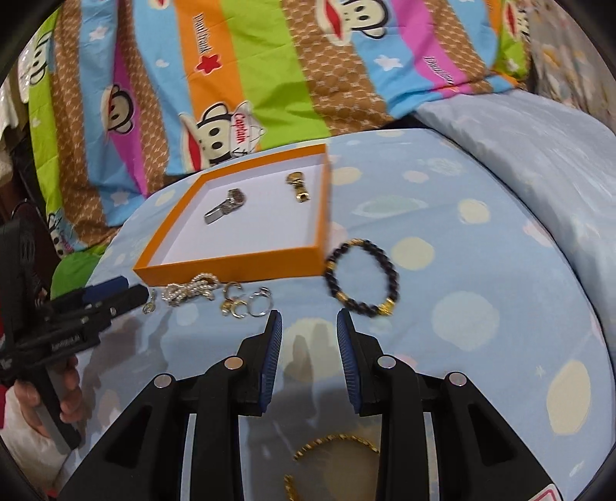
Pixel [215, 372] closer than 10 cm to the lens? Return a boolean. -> True
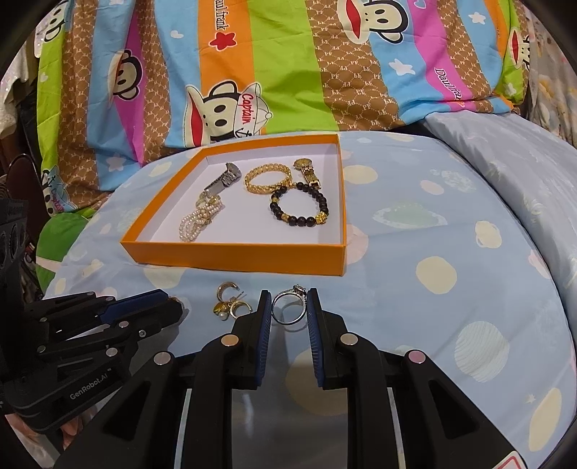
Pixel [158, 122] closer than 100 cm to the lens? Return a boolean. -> True
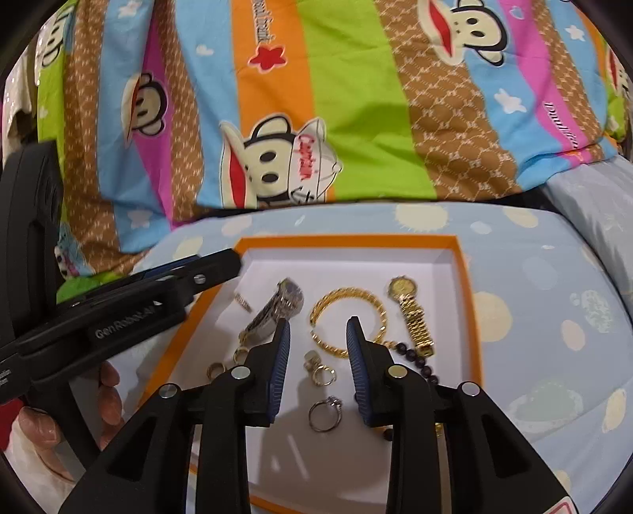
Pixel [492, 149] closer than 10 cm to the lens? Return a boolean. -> False
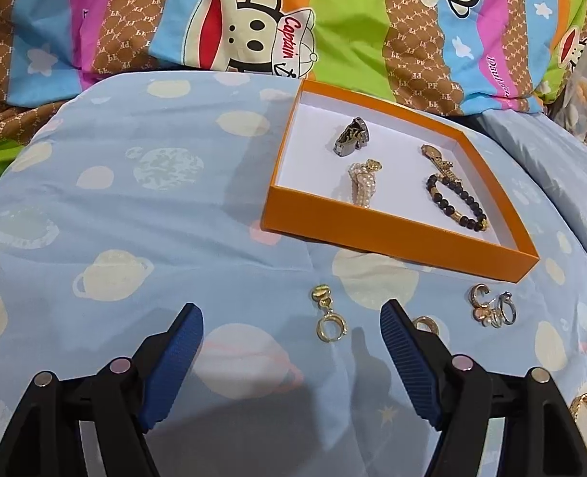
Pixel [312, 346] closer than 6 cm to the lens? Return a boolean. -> False
